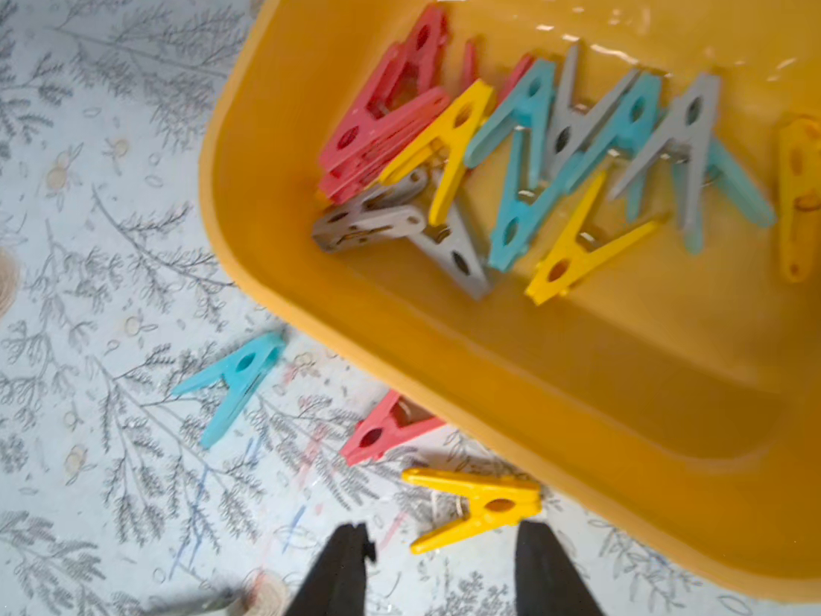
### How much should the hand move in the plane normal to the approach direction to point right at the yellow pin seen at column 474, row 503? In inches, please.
0.5 to the right, then 3.2 down

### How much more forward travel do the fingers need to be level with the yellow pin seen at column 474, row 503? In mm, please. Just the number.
77

